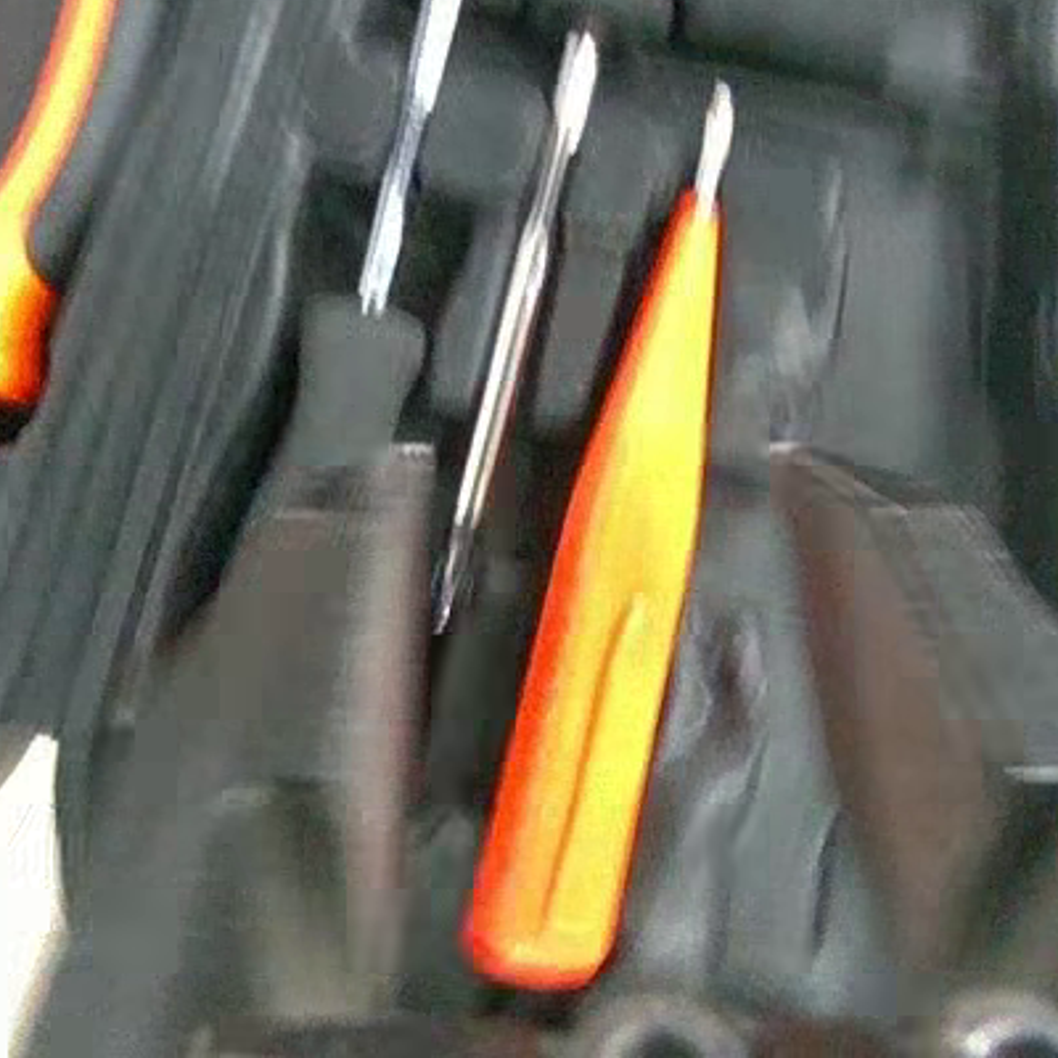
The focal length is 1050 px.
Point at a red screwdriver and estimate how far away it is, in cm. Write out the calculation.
Position in the image: (609, 580)
Edges: (527, 987), (707, 195)
Apparent span = sqrt((707 - 527)^2 + (987 - 195)^2) = 812 px
True span ≈ 11.0 cm
Depth = focal length * true span / apparent span = 1050 * 11.0 / 812 = 14.2 cm
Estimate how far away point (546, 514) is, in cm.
14.7
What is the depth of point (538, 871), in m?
0.128
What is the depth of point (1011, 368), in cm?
16.1
